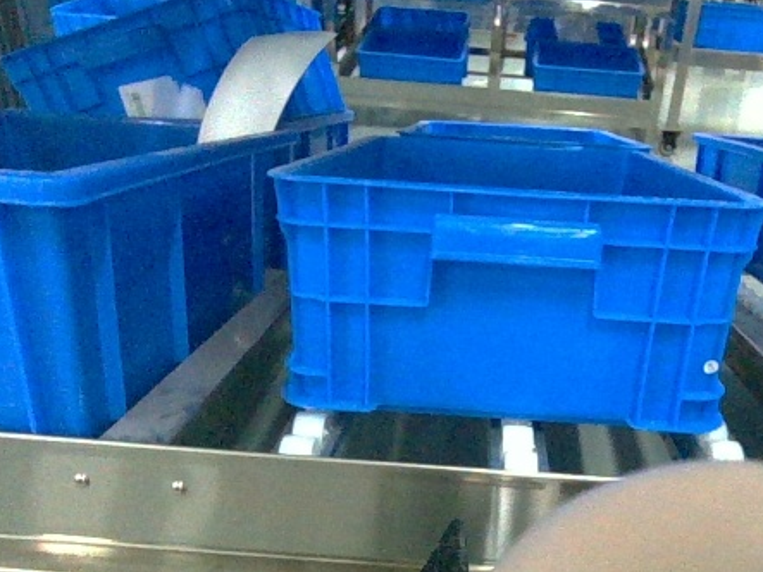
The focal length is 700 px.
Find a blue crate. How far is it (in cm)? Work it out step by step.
Position in the image: (484, 278)
Edge pixels: (287, 266), (736, 294)
Size in the image = √((736 − 287)² + (294 − 266)²) = 450 px
Real size ≈ 29.2 cm
Distance = focal length × real size ÷ size in the image = 700 × 29.2 ÷ 450 = 45.4 cm
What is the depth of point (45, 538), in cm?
43.3
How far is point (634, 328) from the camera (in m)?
0.467
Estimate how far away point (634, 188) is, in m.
0.772
